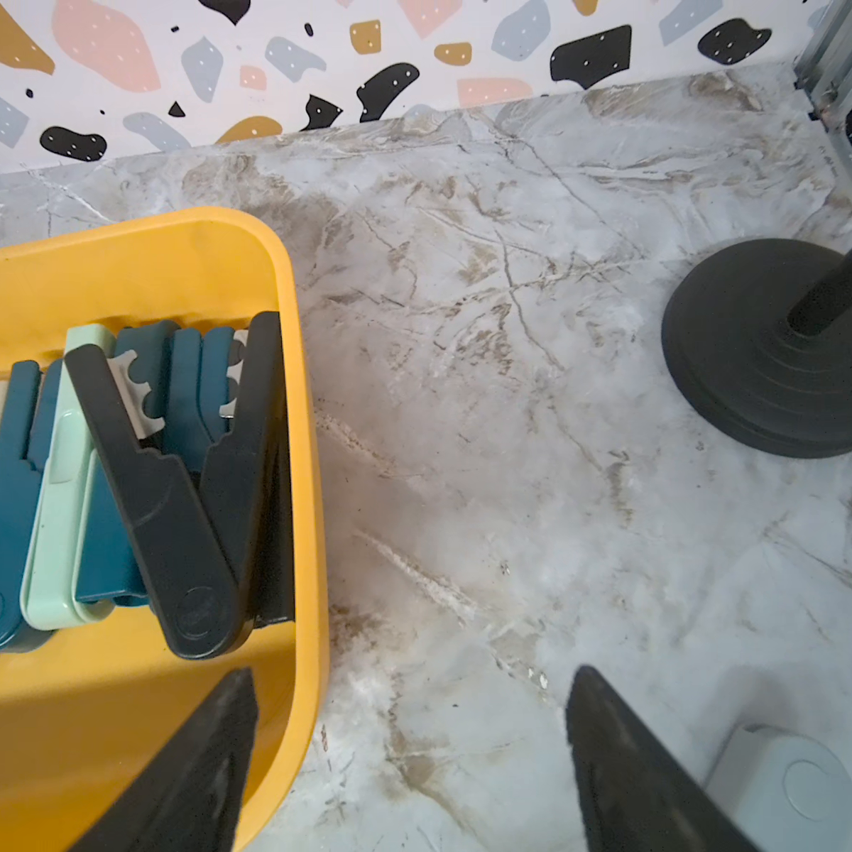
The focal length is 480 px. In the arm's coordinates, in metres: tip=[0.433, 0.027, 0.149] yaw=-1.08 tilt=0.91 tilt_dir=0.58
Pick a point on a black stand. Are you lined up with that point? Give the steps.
Black stand: pixel (794, 359)
Going straight down, the gripper lands at: (449, 679)
Gap right in the image ≈ 0.171 m
Gap up in the image ≈ 0.131 m
Image right, in the arm's axes = (cos(yaw), sin(yaw)) = (cos(-1.08), sin(-1.08)) = (0.471, -0.882)
Image up, in the arm's axes = (-sin(yaw), cos(yaw)) = (0.882, 0.471)
Move = gap right * image right + gap up * image up = 0.171 * (0.471, -0.882) + 0.131 * (0.882, 0.471) = (0.196, -0.089) m
New position = tip + move = (0.433, 0.027) + (0.196, -0.089) = (0.629, -0.062) m
Length of the move = sqrt(0.196^2 + (-0.089)^2) = 0.215 m
Lined up (within 0.02 m)? 0.215 >= 0.02, so no
